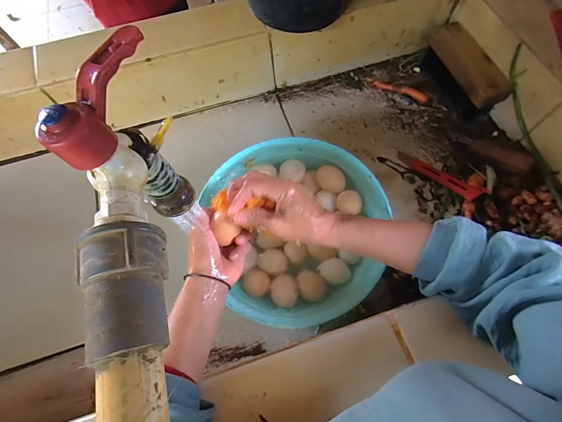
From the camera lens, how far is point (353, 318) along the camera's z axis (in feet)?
1.485

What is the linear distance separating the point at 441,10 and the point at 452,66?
0.132m

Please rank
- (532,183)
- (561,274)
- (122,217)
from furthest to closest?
(532,183), (561,274), (122,217)

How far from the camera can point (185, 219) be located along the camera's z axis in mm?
332

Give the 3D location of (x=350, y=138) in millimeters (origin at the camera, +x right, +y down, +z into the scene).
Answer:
(142, -146, 585)

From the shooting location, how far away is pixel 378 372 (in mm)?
295

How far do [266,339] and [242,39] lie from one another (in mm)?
510

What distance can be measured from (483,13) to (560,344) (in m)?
0.599

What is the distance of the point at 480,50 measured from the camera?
1.770 ft

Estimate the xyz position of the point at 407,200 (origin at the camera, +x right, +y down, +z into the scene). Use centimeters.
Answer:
(23.4, -1.8, 52.8)

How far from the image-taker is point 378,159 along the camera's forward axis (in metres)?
0.561

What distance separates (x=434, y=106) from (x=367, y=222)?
0.419 m

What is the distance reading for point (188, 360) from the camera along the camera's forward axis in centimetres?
28.2

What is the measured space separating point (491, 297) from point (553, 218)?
0.932 feet

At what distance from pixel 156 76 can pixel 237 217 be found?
1.214ft

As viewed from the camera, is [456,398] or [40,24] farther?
[40,24]

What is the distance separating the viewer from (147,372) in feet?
0.402

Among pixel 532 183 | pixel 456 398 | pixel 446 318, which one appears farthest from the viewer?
pixel 532 183

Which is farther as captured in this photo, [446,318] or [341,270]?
[341,270]

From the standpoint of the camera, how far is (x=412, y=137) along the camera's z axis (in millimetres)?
573

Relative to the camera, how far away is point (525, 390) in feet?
0.641

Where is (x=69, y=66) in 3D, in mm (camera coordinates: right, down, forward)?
(-353, -243, 513)
